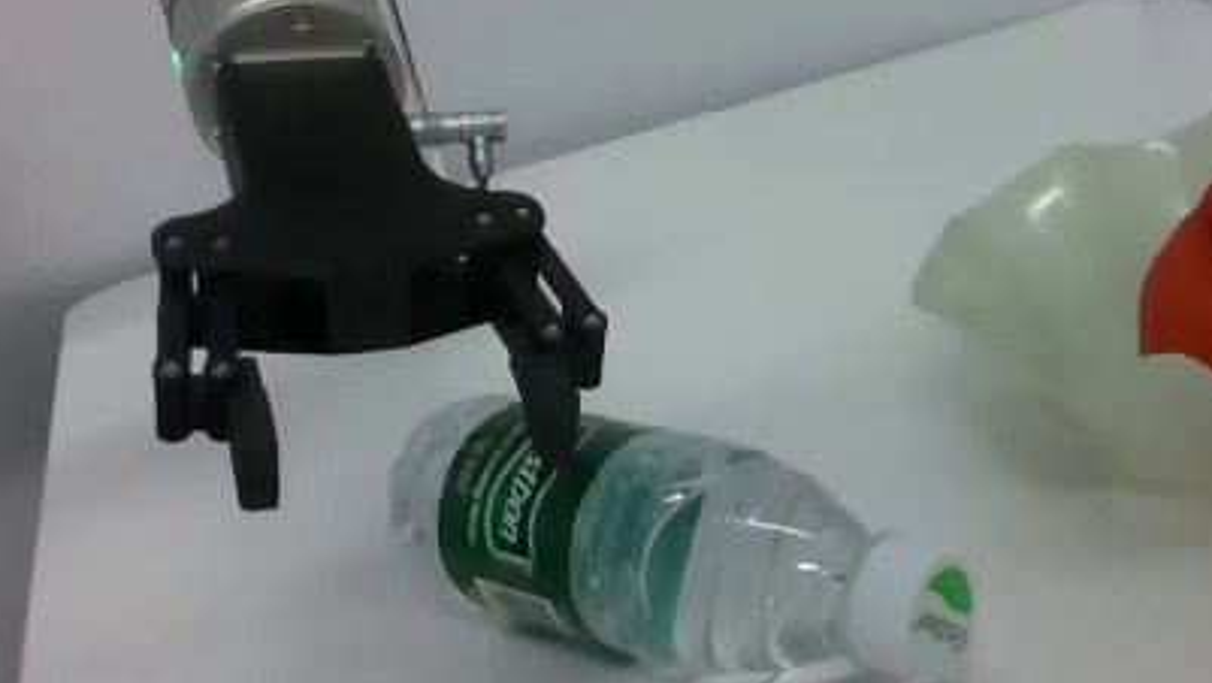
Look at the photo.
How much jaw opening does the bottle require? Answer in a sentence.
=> The bottle has a width of 6.1cm.
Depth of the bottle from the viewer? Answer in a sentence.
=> Measured from the camera, the bottle is 46.1cm away.
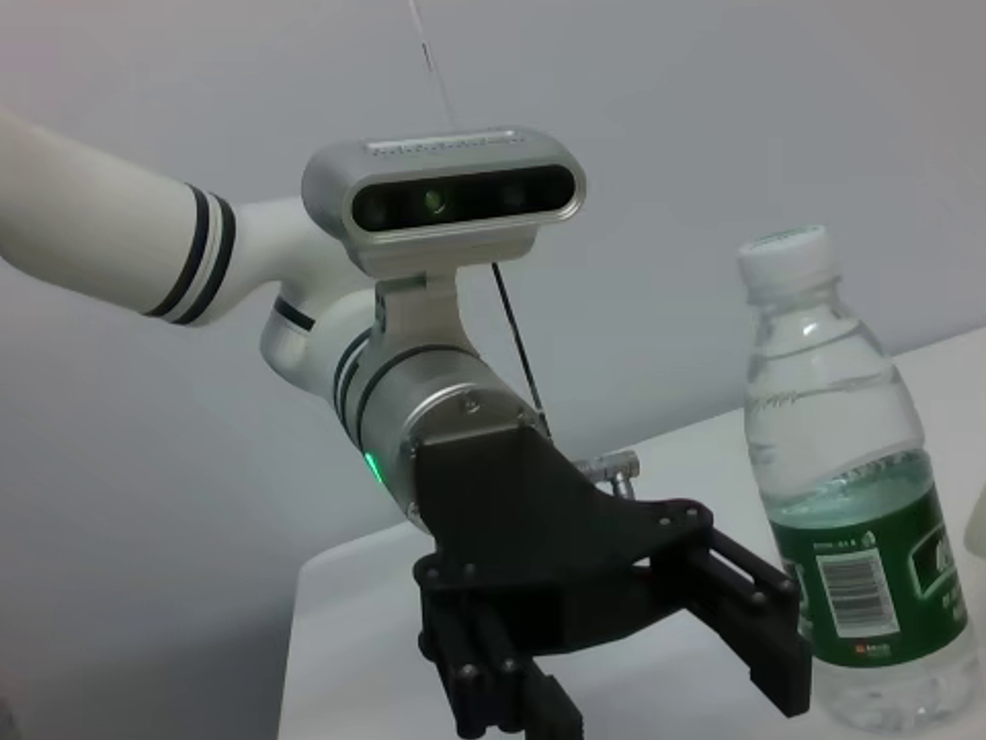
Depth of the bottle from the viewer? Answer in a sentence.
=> Measured from the camera, the bottle is 42.0cm away.
